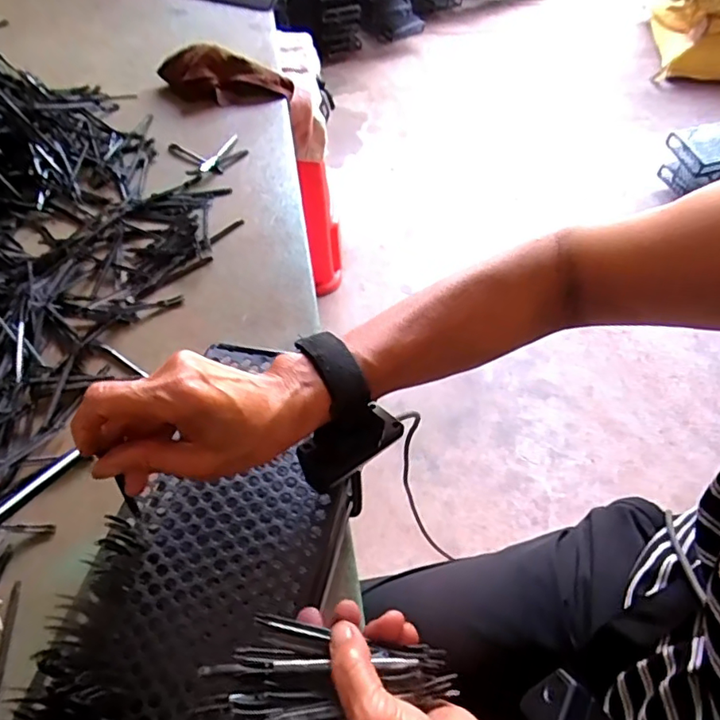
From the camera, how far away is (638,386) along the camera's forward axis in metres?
1.200

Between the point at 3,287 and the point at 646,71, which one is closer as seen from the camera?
the point at 3,287

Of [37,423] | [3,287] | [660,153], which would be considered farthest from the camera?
[660,153]

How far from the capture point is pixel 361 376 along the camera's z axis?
33.9 centimetres

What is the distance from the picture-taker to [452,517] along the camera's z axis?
1.040 m

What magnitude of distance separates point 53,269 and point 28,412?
0.564 feet

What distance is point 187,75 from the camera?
2.505ft

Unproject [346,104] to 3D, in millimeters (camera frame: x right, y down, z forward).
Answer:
(-41, -806, 1759)

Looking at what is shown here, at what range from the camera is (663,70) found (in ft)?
6.047

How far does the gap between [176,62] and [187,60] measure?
0.093 feet

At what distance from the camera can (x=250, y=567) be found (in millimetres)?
356

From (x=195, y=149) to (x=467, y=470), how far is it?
74.1 centimetres

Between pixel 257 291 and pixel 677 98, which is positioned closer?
pixel 257 291

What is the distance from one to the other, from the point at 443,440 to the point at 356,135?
3.104ft

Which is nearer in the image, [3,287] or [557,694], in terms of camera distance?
[557,694]

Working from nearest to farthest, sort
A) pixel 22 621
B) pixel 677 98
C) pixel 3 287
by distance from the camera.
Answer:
pixel 22 621 → pixel 3 287 → pixel 677 98

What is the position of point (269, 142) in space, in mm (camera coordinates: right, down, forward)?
(-120, -290, 743)

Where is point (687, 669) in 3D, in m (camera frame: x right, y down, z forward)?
(0.204, 0.193, 0.347)

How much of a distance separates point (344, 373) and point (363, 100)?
163.9cm

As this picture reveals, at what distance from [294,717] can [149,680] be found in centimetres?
10.2

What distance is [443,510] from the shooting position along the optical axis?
3.450ft

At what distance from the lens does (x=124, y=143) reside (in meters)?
0.724

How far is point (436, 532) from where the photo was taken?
1.028m
